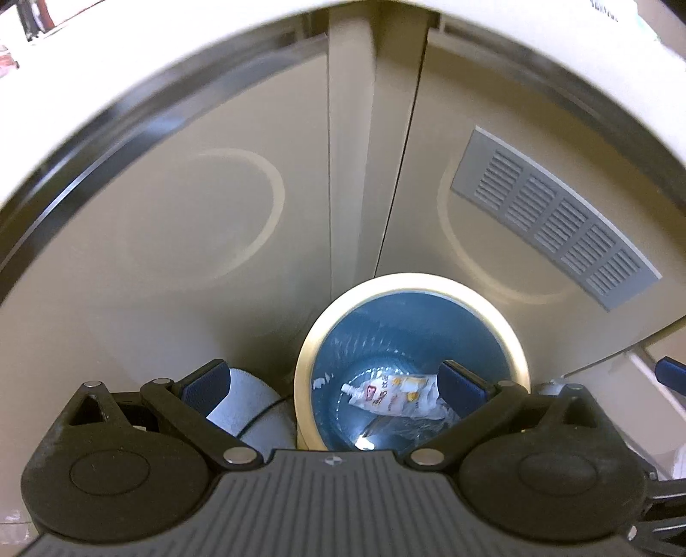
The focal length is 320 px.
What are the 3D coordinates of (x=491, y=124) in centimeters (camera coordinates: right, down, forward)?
(12.7, -13.3, 21.7)

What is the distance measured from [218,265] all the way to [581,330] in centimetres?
39.8

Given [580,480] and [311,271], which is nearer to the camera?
[580,480]

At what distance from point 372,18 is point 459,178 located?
17.4cm

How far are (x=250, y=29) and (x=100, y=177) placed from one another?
0.379 ft

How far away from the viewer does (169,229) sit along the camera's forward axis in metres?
0.19

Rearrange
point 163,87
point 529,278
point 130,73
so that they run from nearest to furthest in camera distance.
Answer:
point 130,73
point 163,87
point 529,278

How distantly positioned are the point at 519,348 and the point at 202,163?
0.39m

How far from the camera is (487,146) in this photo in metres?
0.24

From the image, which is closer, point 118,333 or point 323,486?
point 323,486

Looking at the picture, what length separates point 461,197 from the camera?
303mm

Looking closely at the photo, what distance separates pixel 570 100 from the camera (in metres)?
0.15

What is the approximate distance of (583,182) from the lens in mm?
190

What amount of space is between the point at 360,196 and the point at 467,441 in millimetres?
377

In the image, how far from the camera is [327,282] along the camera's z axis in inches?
19.88

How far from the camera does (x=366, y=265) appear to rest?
54.1 centimetres

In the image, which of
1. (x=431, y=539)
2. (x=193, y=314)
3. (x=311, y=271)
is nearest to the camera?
(x=431, y=539)

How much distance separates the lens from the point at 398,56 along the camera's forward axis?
221 millimetres

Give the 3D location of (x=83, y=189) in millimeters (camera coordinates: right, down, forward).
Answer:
(-128, -49, 118)

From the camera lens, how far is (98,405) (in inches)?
2.89

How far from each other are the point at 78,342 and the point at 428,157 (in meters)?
0.34

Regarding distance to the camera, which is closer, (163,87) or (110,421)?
(110,421)

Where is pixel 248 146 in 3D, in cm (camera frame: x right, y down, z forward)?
(-6.2, -9.9, 20.4)
